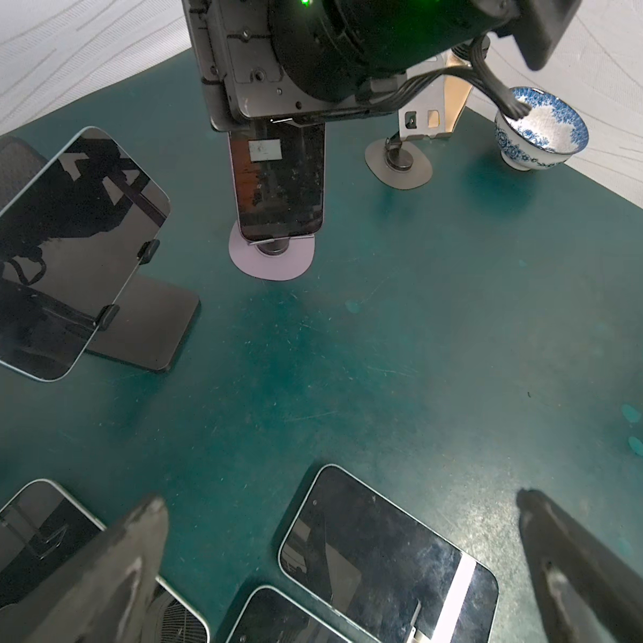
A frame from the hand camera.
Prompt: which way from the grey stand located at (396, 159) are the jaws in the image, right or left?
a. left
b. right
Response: a.

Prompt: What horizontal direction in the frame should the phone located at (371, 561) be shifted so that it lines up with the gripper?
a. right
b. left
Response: b.

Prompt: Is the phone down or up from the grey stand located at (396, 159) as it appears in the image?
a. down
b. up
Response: a.

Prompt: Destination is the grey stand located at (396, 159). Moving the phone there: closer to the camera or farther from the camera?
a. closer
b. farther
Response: b.

